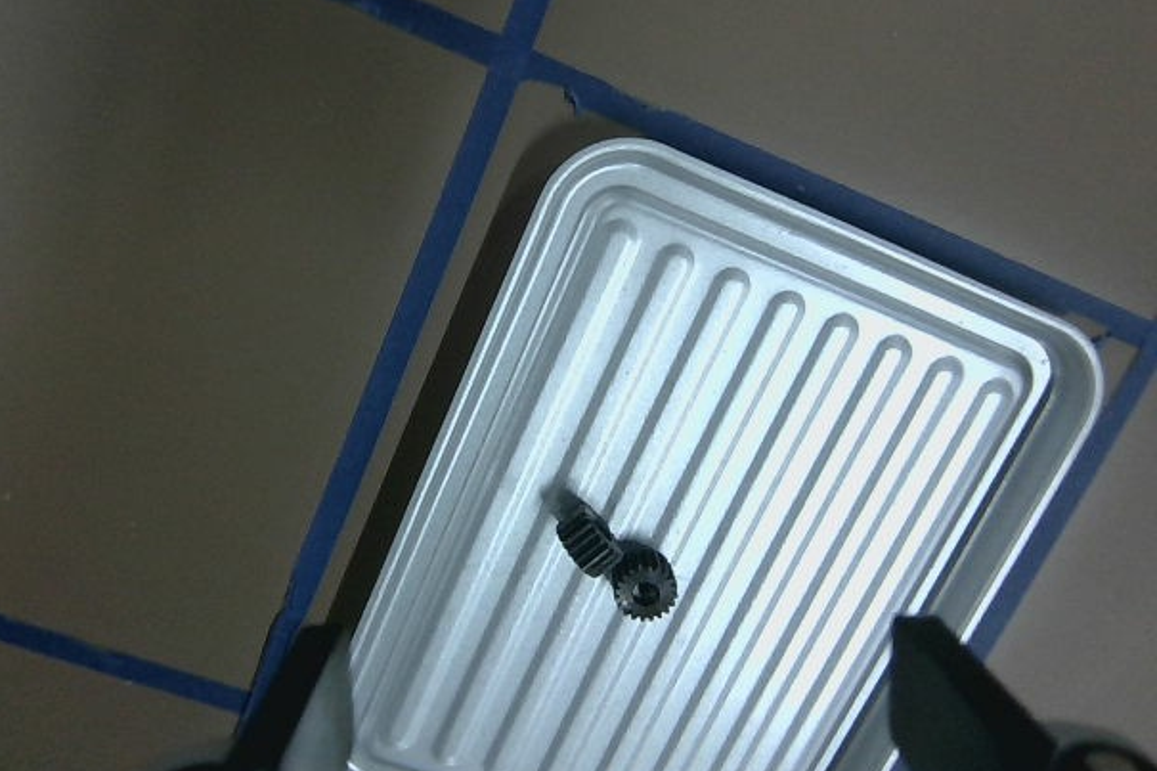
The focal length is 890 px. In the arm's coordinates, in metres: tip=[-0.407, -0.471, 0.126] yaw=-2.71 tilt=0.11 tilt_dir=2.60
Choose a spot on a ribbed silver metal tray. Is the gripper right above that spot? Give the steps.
Ribbed silver metal tray: at (840, 429)
Where the gripper would land: (559, 411)
Error right in the picture ≈ 0.095 m
Error up in the picture ≈ -0.011 m
Picture right, in the arm's axes = (cos(yaw), sin(yaw)) = (cos(-2.71), sin(-2.71)) = (-0.908, -0.418)
Picture up, in the arm's axes = (-sin(yaw), cos(yaw)) = (0.418, -0.908)
Move = error right · picture right + error up · picture up = 0.095 · (-0.908, -0.418) + (-0.011) · (0.418, -0.908) = (-0.091, -0.030) m
Target = tip + move = (-0.407, -0.471) + (-0.091, -0.030) = (-0.498, -0.501) m
Length of the move = √((-0.091)² + (-0.030)²) = 0.096 m
Lined up (within 0.02 m)? 0.096 ≥ 0.02, so no
